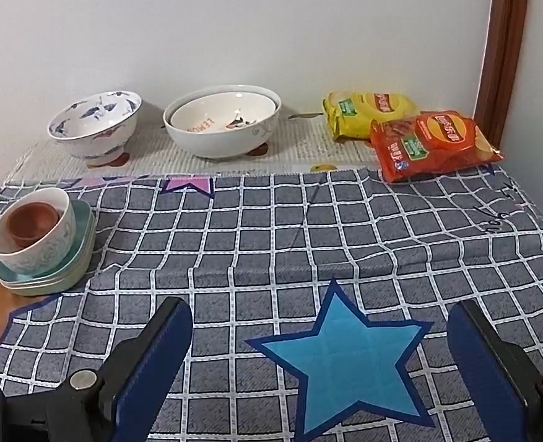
Between pixel (x=205, y=371) and pixel (x=252, y=163), how much farther out is the latter, in meters? Digits only.
0.251
Distance from camera to pixel (x=309, y=177): does it exceed 0.26 m? True or false?
True
Tell me the distance from the viewpoint to pixel (x=15, y=275). Measure in meters. Digits only.
0.388
Which is at a greater distance from the camera, pixel (x=439, y=118) or pixel (x=384, y=87)?
pixel (x=384, y=87)
What's the depth of pixel (x=367, y=256) in this frame, in meters? Digits only.
0.401
Length of the straight line joining pixel (x=439, y=118) and pixel (x=252, y=163), in meters? Digits only.
0.298
How far off is pixel (x=309, y=177) from pixel (x=15, y=275), in meters? Digits only.
0.419
What's the length of the vector from pixel (x=367, y=256) to pixel (x=384, y=87), in meters? Digits only.
0.439
